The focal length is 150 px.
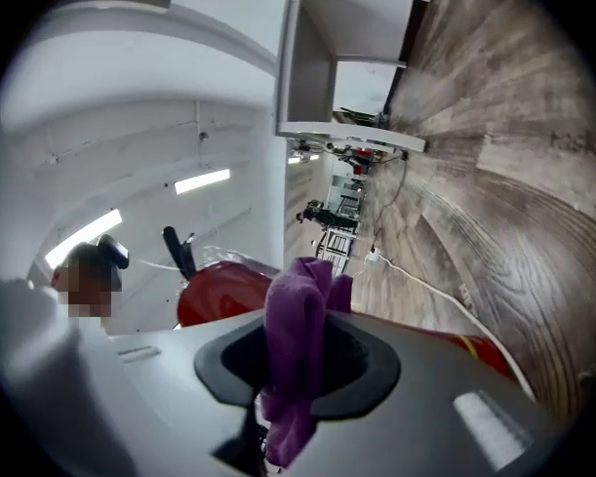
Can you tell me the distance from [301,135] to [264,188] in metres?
3.44

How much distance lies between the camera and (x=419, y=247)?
0.39m

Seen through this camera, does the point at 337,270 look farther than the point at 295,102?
Yes

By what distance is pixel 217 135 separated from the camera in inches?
98.24

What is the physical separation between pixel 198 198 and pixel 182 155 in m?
1.00

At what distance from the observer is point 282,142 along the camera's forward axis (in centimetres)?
318.0

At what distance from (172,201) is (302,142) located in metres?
2.84

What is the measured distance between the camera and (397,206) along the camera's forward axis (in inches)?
29.58

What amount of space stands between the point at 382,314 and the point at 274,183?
3.93 m

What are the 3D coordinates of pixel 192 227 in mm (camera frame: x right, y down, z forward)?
(-2398, -245, 2977)

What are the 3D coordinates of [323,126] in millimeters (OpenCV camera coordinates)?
(113, -509, 573)

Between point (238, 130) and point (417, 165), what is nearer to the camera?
point (417, 165)

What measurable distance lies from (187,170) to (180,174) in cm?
15.7

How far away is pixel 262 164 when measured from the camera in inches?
144.92

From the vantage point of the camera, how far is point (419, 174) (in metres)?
0.49

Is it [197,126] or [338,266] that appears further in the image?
[338,266]

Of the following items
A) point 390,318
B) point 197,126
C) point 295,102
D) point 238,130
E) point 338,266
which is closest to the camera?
point 390,318

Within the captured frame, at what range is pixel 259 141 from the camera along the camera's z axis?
11.018 feet

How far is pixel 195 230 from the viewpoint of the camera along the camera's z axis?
3.07 m

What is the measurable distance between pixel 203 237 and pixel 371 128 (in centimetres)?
389.2

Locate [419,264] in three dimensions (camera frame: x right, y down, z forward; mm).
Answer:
(363, 79, 363)

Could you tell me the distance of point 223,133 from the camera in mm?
2619

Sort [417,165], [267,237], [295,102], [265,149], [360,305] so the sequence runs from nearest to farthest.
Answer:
1. [417,165]
2. [295,102]
3. [360,305]
4. [265,149]
5. [267,237]
